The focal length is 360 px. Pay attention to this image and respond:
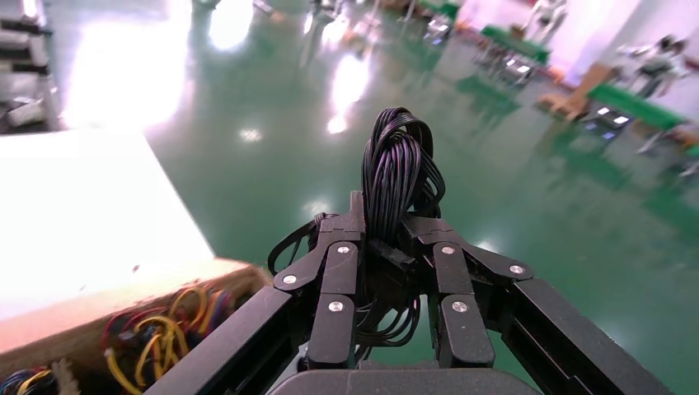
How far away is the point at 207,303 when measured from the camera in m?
0.349

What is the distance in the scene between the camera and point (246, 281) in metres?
0.385

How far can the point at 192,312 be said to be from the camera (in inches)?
13.37

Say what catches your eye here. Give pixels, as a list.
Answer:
- black cables [396, 160]

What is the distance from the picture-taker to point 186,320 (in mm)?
335

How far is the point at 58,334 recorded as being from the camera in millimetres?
292
